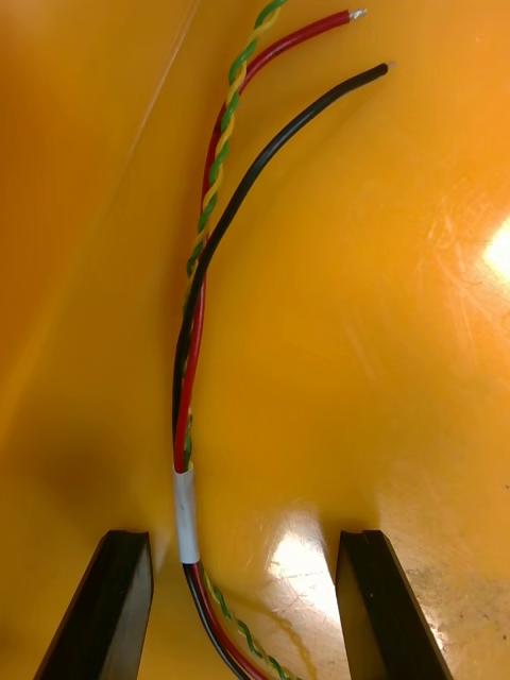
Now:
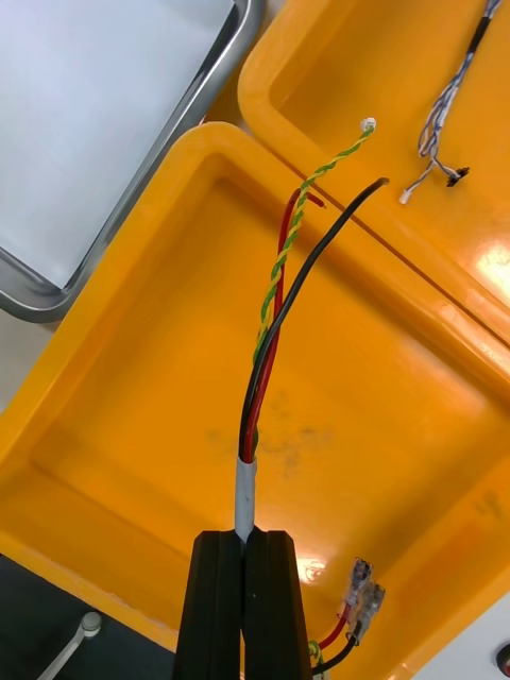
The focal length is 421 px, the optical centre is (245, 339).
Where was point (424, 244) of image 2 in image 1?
out of view
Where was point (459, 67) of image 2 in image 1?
out of view
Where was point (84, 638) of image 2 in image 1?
out of view
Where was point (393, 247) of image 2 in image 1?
out of view
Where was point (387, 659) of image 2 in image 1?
out of view
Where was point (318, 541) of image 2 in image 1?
out of view
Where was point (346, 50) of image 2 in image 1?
out of view
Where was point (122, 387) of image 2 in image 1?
[125, 476]
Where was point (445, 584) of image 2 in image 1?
out of view
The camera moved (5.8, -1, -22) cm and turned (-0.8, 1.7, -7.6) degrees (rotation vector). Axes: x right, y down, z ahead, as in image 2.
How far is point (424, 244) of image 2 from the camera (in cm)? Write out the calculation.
Match in image 1: out of view, so can't triangulate
Estimated depth ≈ 22.5 cm
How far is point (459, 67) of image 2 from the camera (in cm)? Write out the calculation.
Match in image 1: out of view, so can't triangulate
Estimated depth ≈ 25.6 cm
